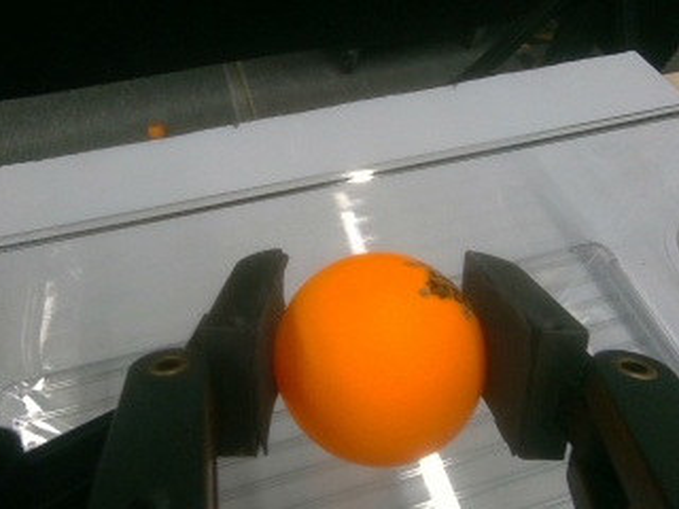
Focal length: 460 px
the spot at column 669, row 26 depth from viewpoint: 41.4 inches
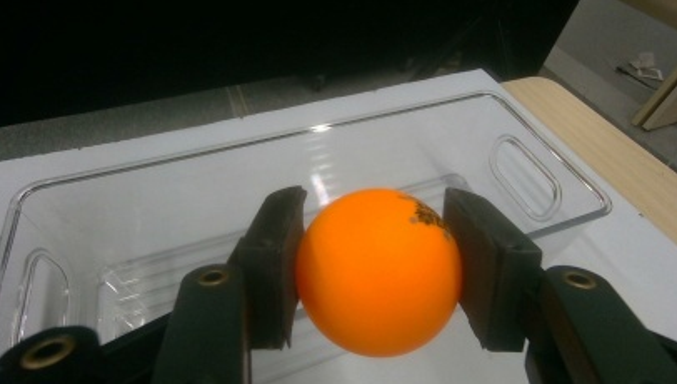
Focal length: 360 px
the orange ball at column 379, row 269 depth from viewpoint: 2.6 inches
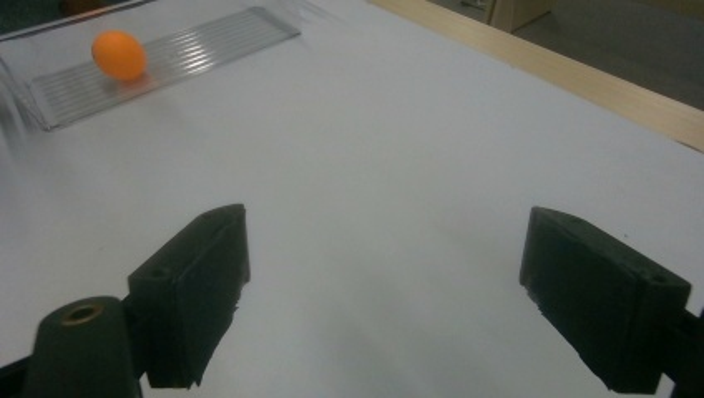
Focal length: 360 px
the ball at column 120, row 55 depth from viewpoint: 12.0 inches
